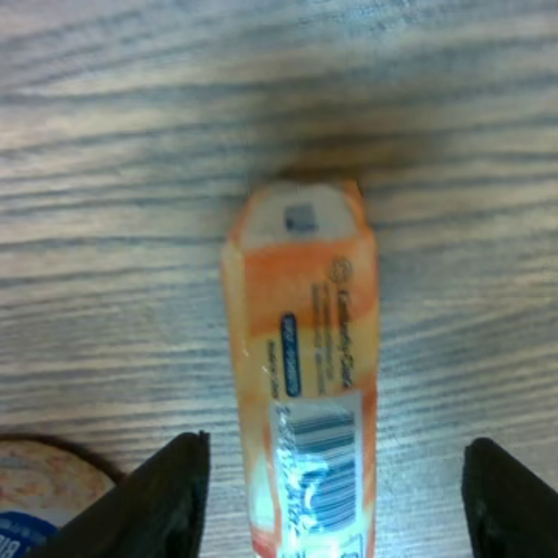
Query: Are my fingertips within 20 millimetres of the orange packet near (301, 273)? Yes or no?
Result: no
